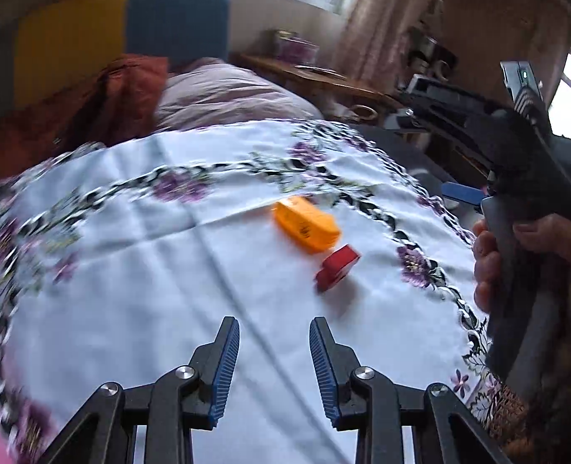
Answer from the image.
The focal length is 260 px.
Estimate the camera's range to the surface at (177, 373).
7 centimetres
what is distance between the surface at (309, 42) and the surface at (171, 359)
158 centimetres
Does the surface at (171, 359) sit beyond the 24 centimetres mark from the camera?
No
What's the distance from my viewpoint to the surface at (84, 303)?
14 centimetres
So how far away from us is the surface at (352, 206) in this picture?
32 centimetres
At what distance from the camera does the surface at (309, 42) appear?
118 centimetres
